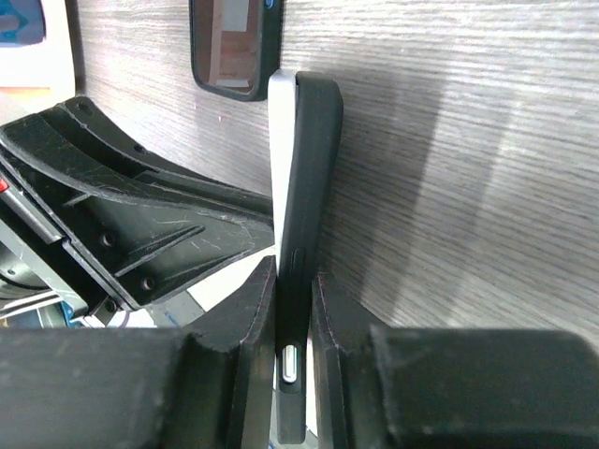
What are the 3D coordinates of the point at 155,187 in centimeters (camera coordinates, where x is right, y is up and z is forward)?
(-6.7, 1.7, 16.9)

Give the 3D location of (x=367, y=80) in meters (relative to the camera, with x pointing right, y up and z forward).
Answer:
(0.026, 0.056, 0.143)

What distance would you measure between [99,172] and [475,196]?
15.3 cm

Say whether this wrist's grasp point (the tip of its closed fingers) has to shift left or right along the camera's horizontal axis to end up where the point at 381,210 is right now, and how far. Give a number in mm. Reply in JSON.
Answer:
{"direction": "right", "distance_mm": 36}

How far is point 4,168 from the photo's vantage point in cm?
14.8

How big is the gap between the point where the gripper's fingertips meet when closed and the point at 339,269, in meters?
0.04

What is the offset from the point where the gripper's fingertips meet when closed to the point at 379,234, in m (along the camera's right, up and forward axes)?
(0.036, 0.014, 0.006)

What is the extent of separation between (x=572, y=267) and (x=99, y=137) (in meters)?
0.20

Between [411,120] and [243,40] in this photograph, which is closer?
[411,120]

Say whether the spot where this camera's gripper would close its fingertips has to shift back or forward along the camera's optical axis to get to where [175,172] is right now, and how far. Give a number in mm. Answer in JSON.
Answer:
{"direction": "forward", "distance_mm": 36}

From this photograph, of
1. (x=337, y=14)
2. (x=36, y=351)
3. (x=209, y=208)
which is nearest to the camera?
(x=36, y=351)

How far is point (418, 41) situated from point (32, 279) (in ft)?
0.68

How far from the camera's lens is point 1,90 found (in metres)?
0.48

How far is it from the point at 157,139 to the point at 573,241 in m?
0.31

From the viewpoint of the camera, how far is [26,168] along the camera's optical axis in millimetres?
150

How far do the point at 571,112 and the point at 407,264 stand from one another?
2.94 inches

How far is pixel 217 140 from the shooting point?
0.24 metres

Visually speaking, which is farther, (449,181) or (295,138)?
(449,181)

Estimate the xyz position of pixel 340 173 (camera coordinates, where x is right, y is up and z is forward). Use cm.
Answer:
(1.7, 2.3, 16.4)

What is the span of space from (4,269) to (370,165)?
18.3cm

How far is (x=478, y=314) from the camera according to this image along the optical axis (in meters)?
0.13

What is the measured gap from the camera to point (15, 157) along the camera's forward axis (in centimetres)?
14.8

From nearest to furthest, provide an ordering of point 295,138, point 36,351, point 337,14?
1. point 36,351
2. point 295,138
3. point 337,14

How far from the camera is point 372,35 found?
137 millimetres

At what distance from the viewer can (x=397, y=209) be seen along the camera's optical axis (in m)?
0.15

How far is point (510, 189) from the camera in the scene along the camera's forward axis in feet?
0.37

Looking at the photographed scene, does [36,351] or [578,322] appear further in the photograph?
[578,322]
